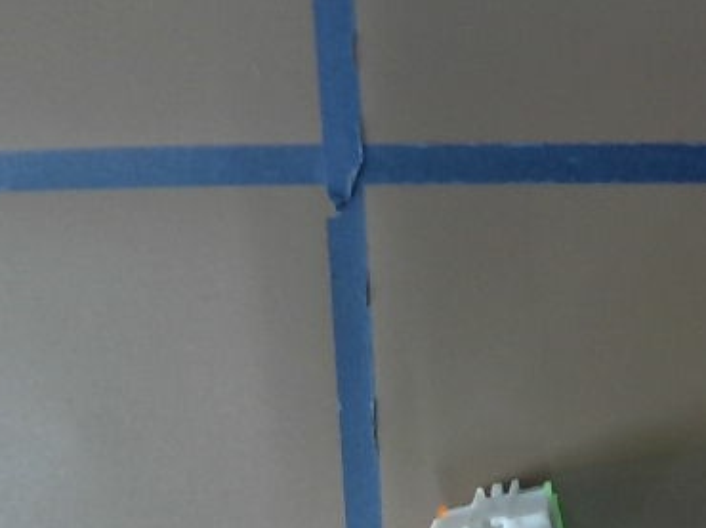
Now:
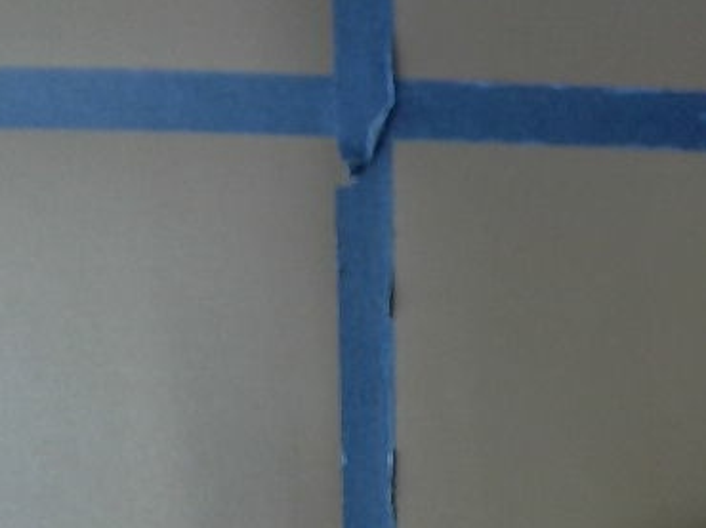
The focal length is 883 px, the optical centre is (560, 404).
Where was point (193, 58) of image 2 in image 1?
[228, 136]
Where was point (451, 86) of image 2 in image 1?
[401, 147]
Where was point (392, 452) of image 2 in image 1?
[373, 400]
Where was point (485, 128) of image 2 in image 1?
[425, 174]
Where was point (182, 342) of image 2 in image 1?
[226, 328]
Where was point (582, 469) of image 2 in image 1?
[506, 407]
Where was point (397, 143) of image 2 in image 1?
[367, 187]
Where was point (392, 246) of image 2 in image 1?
[366, 257]
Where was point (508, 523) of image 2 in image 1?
[456, 447]
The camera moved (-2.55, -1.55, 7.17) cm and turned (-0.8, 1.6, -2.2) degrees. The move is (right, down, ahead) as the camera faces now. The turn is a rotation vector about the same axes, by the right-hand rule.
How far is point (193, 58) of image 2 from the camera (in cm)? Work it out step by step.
Same point in image 1: (228, 136)
Lens distortion: small
Without the rotation = (228, 136) rotated by (0.8, -1.6, 2.2) degrees = (209, 106)
Parallax in y = 106 − 58 = 48 px
Pixels from centre = 106 − 404 = -298 px
Depth = (focal length × move down − pixels from centre × move ahead) / parallax = (883 × (-1.55) − (-298) × 7.17) / 48 = (-1368.65 − (-2136.66)) / 48 = 768.01 / 48 = 16.0 cm
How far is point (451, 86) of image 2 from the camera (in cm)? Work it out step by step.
Same point in image 1: (401, 147)
Lens distortion: small
Without the rotation = (401, 147) rotated by (0.8, -1.6, 2.2) degrees = (385, 126)
Parallax in x = 385 − 451 = -66 px
Pixels from centre = 385 − 560 = -175 px
Depth = (focal length × move right − pixels from centre × move ahead) / parallax = (883 × (-2.55) − (-175) × 7.17) / (-66) = (-2251.65 − (-1254.75)) / (-66) = -996.9 / (-66) = 15.1 cm
